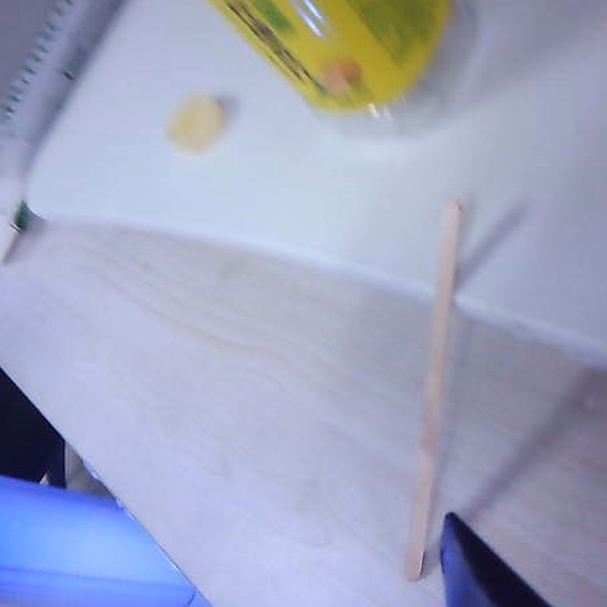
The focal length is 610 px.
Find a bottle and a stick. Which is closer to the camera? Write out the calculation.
Bottle: pixel (337, 23), depth: about 19.3 cm
Stick: pixel (434, 392), depth: about 24.3 cm
Compare the depths: 19.3 < 24.3
Closer to the camera: bottle
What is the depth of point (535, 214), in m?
0.188
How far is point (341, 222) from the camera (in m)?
0.243
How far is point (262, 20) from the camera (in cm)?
19.7
